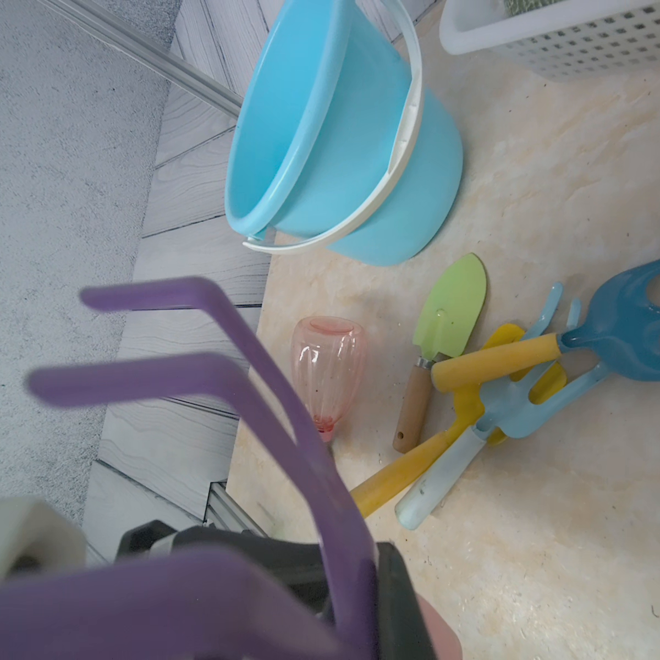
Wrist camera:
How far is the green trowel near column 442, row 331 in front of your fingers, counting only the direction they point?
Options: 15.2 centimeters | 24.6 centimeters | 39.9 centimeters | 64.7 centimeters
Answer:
24.6 centimeters
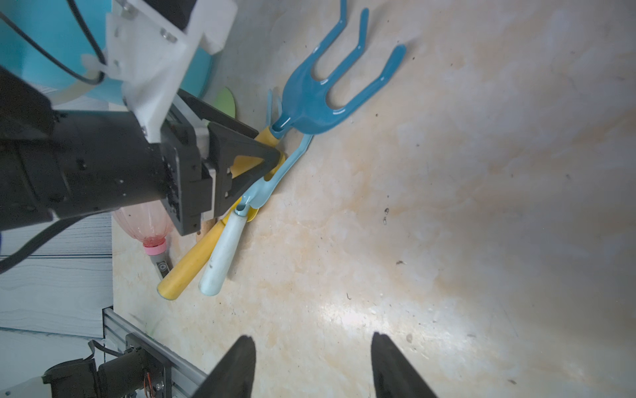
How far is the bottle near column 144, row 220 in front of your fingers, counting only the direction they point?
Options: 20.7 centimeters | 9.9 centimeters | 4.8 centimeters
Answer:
20.7 centimeters
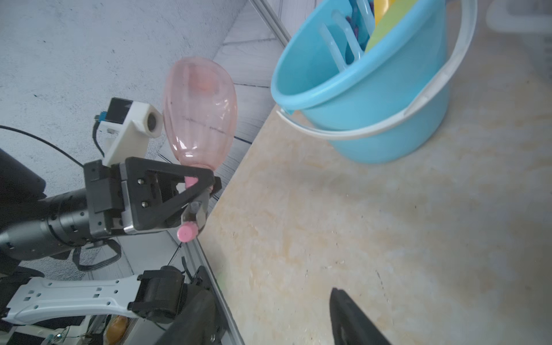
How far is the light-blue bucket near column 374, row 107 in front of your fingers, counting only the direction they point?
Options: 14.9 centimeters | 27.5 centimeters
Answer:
14.9 centimeters
